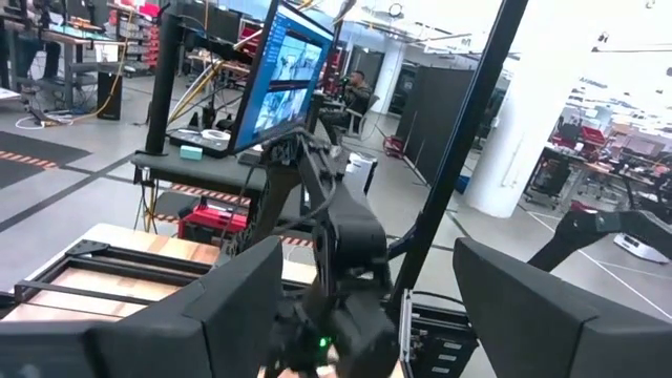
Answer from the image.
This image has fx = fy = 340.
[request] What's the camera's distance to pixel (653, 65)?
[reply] 4.282 meters or so.
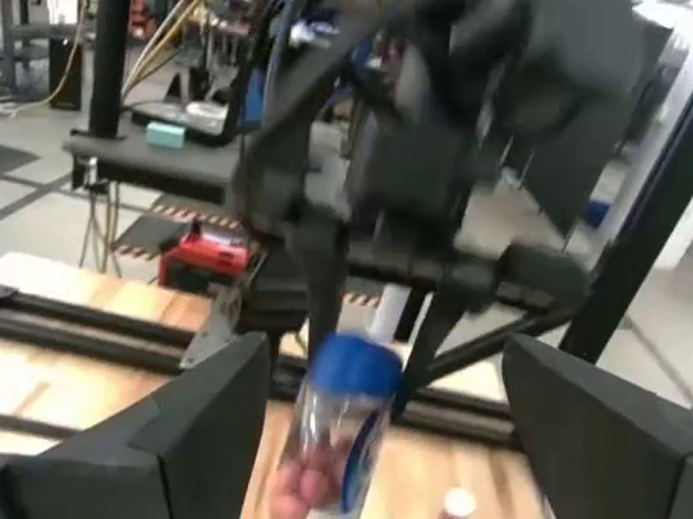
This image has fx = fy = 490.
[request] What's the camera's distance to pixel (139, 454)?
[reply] 0.057 meters or so.
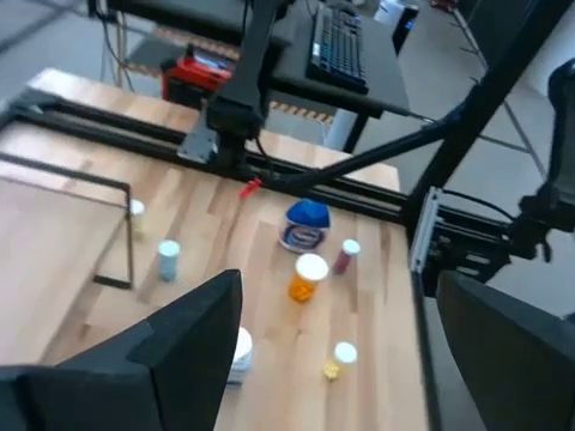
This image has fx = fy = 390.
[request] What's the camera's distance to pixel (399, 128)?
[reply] 2.563 meters or so.
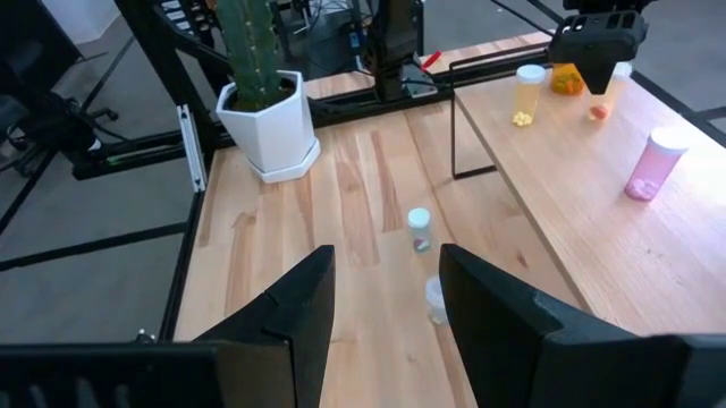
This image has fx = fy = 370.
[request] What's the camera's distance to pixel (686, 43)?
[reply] 2.193 meters or so.
